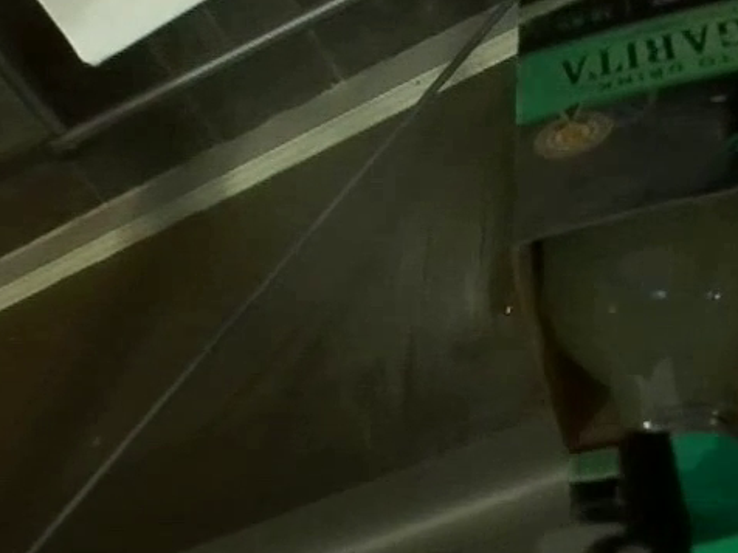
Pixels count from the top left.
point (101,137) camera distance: 46 inches
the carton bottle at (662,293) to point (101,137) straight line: 41 inches
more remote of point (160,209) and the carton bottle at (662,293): point (160,209)
